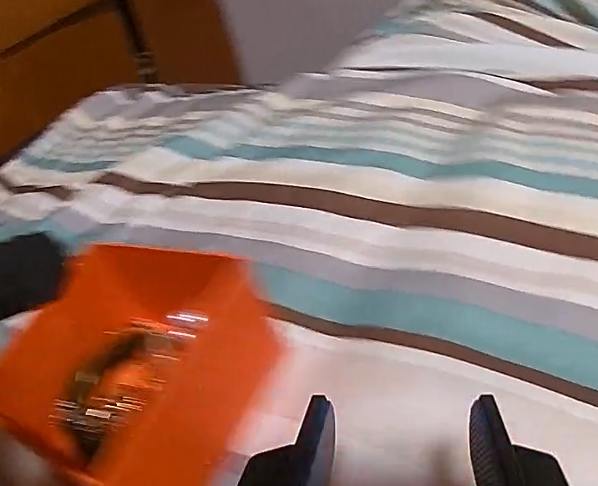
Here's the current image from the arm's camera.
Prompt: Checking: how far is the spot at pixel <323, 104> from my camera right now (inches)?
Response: 16.8 inches

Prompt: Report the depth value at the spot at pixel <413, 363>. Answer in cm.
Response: 19.6 centimetres

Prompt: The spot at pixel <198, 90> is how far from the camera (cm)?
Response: 62.4 centimetres

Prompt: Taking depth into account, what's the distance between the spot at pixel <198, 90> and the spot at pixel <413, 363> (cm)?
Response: 52.1 centimetres

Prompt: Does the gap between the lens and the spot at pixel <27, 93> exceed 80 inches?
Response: No

